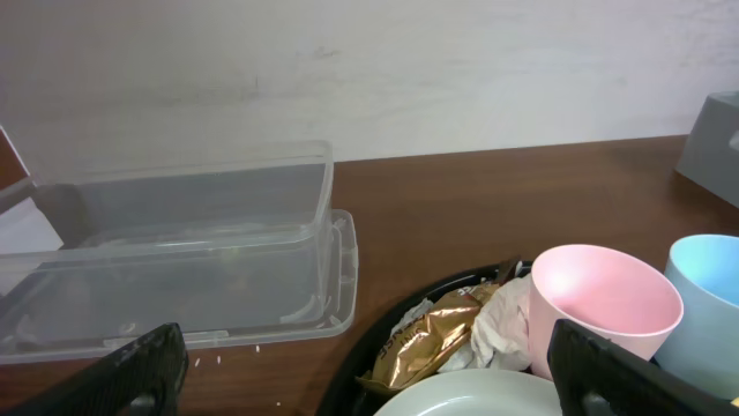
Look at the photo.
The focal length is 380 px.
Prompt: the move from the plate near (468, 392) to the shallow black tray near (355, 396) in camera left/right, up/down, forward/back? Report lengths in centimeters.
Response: 7.3 cm to the left, 1.1 cm down and 1.5 cm forward

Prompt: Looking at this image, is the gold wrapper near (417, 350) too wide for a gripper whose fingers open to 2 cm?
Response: yes

